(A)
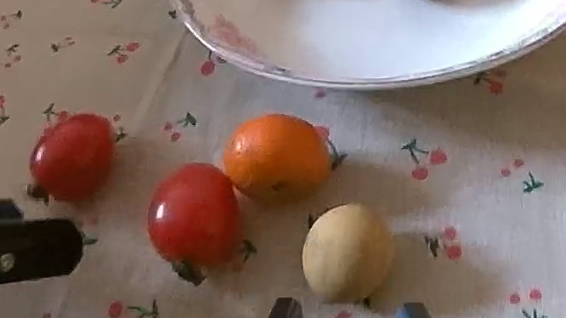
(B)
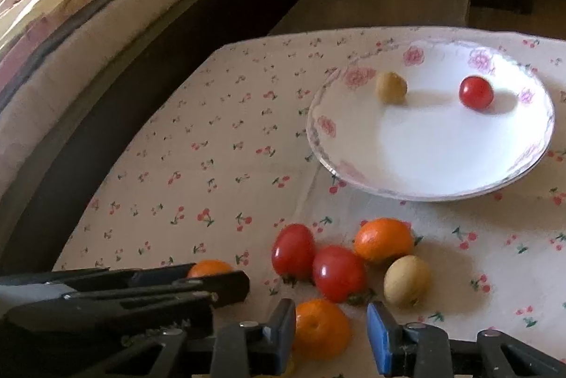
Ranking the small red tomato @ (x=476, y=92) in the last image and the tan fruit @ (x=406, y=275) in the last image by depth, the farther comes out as the small red tomato.
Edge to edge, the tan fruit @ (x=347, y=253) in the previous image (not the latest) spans 28 millimetres.
